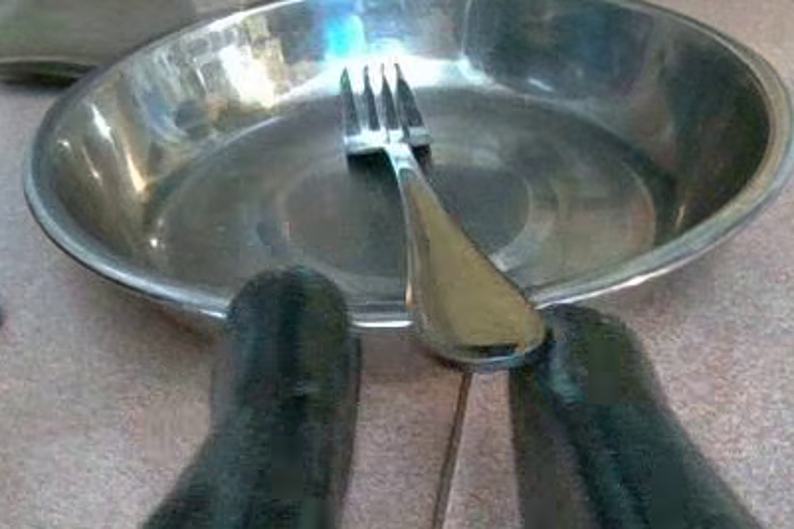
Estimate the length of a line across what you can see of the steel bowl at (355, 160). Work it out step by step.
True size ≈ 15.2 cm
Edge pixels: (30, 211), (787, 94)
Size in pixels = √((787 - 30)² + (211 - 94)²) = 766 px
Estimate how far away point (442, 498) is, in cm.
13.2
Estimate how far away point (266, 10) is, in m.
0.226
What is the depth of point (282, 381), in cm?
7.9
